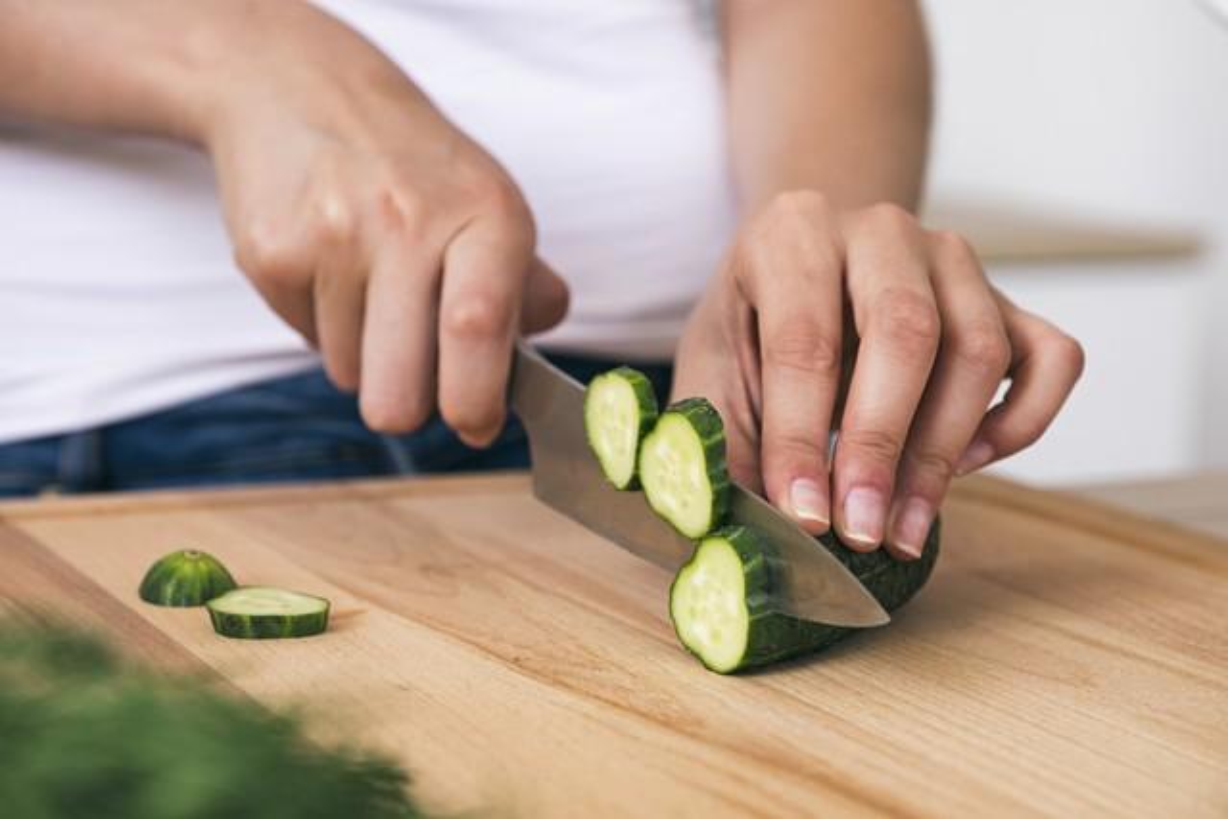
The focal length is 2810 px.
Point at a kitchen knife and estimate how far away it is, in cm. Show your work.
Location: (653, 534)
Opposite edges: (511, 403), (887, 622)
Size in pixels = √((887 - 511)² + (622 - 403)²) = 435 px
True size ≈ 15.4 cm
Depth = focal length × true size / size in pixels = 2810 × 15.4 / 435 = 99.5 cm
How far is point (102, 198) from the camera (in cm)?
116.4
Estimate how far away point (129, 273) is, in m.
1.168
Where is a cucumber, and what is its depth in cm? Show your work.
Location: (745, 593)
Opposite edges: (670, 616), (931, 570)
Size in pixels = √((931 - 670)² + (616 - 570)²) = 265 px
True size ≈ 8.5 cm
Depth = focal length × true size / size in pixels = 2810 × 8.5 / 265 = 90.1 cm
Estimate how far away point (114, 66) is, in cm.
108.7
